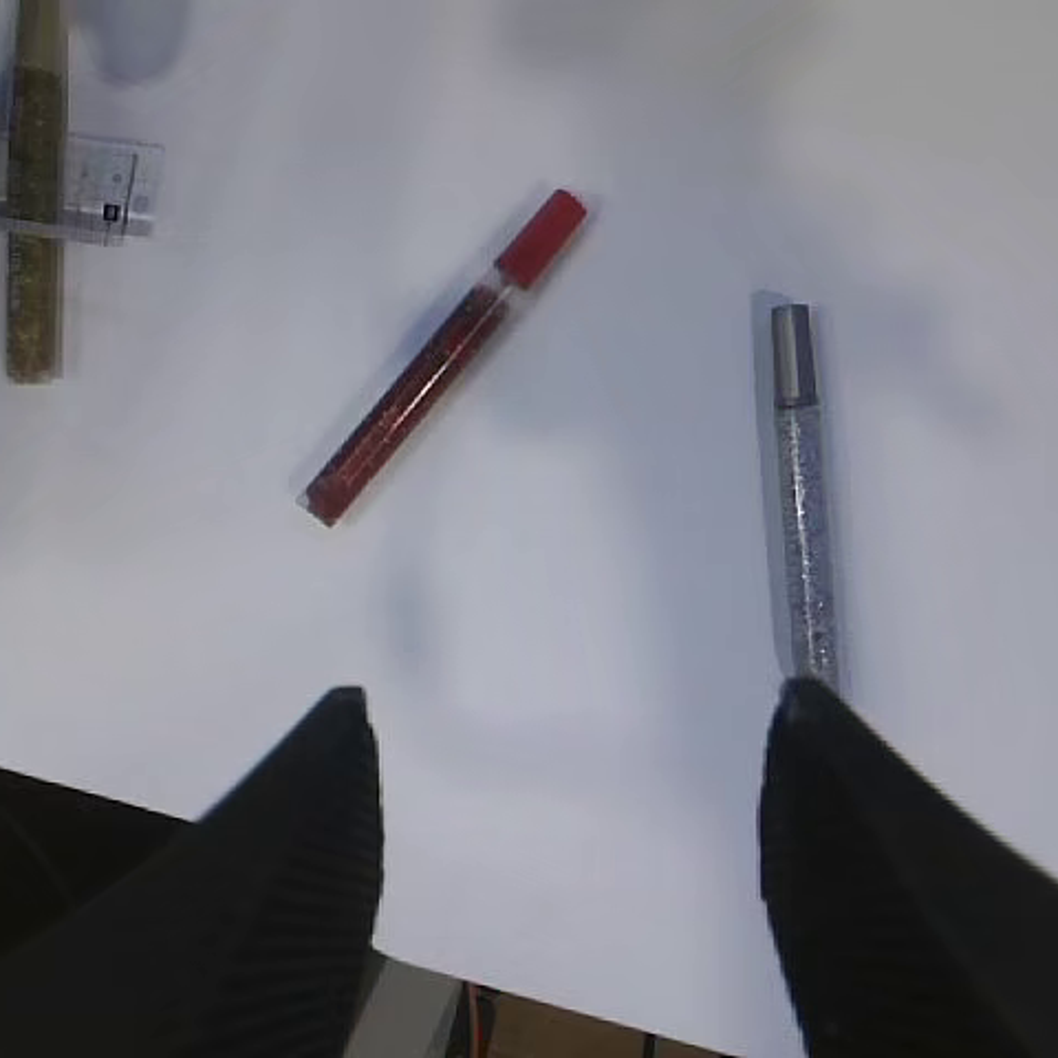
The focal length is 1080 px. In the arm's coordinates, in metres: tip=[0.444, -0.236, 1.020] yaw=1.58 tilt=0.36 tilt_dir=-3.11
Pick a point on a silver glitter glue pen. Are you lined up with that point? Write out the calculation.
Silver glitter glue pen: pixel (799, 395)
Going straight down, the gripper lands at: (555, 514)
Error right in the picture ≈ 0.076 m
Error up in the picture ≈ 0.038 m
Picture right, in the arm's axes = (cos(yaw), sin(yaw)) = (cos(1.58), sin(1.58)) = (-0.009, 1.000)
Picture up, in the arm's axes = (-sin(yaw), cos(yaw)) = (-1.000, -0.009)
Move = error right × picture right + error up × picture up = 0.076 × (-0.009, 1.000) + 0.038 × (-1.000, -0.009) = (-0.039, 0.076) m
Goal = tip + move = (0.444, -0.236) + (-0.039, 0.076) = (0.405, -0.160) m
Distance to move = √((-0.039)² + 0.076²) = 0.085 m
Lined up (within 0.02 m)? 0.085 ≥ 0.02, so no
